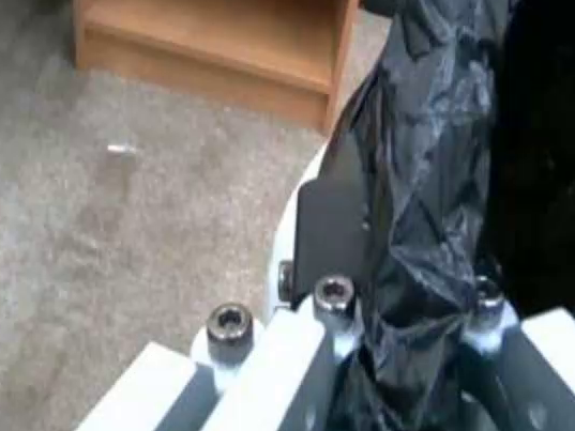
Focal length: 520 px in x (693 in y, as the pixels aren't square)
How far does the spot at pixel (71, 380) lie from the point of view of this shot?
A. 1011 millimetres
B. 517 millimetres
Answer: B
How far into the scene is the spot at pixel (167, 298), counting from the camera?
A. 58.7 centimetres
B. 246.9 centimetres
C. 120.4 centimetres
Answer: A
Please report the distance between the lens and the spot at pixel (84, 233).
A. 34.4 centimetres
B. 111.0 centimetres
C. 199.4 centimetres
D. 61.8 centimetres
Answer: D
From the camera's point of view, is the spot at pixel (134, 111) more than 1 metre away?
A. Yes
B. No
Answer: B
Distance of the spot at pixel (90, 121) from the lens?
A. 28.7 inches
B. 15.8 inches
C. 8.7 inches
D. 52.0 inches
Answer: A
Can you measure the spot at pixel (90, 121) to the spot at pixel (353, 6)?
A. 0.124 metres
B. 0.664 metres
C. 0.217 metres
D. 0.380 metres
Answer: D
